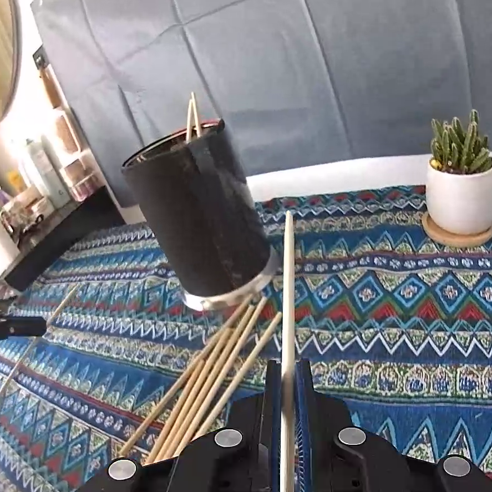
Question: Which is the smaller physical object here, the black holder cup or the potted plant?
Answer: The potted plant

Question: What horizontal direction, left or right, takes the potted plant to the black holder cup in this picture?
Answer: Left

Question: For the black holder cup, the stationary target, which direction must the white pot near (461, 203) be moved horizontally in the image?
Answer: Left

